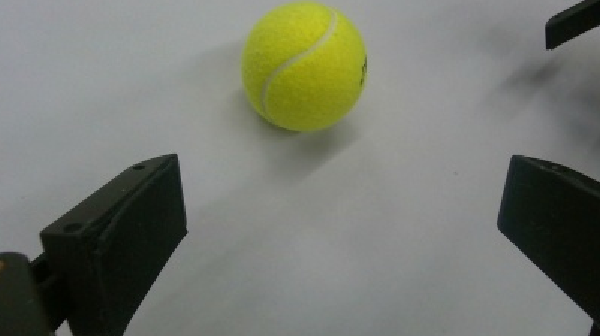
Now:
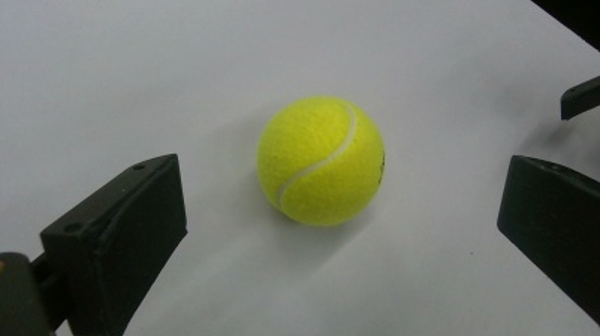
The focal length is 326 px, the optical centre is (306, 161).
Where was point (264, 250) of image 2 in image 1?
[251, 159]
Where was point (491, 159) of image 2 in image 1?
[476, 91]
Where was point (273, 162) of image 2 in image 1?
[256, 58]
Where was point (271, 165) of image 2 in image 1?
[254, 62]
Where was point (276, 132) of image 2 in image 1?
[258, 31]
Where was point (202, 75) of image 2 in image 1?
[189, 4]
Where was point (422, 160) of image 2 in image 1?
[408, 89]
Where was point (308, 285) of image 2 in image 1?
[295, 192]
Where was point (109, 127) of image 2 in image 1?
[97, 46]
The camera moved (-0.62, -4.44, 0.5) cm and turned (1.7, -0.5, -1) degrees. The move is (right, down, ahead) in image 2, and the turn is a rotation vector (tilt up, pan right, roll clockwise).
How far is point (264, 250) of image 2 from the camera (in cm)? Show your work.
Same point in image 1: (251, 159)
Lens distortion: small
With the camera's turn undone = (251, 159) rotated by (-1.7, 0.5, 1) degrees = (254, 168)
Disparity in y = 168 - 250 = -82 px
Pixels from centre = 168 - 161 = 7 px
Depth = (focal length * move down - pixels from centre * move ahead) / disparity = (326 * (-4.44) - 7 * 0.5) / (-82) = (-1447.44 - 3.5) / (-82) = -1450.94 / (-82) = 17.7 cm
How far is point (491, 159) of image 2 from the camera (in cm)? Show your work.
Same point in image 1: (476, 91)
Lens distortion: small
With the camera's turn undone = (476, 91) rotated by (-1.7, 0.5, 1) degrees = (480, 104)
Disparity in y = 104 - 159 = -55 px
Pixels from centre = 104 - 161 = -57 px
Depth = (focal length * move down - pixels from centre * move ahead) / disparity = (326 * (-4.44) - (-57) * 0.5) / (-55) = (-1447.44 - (-28.5)) / (-55) = -1418.94 / (-55) = 25.8 cm
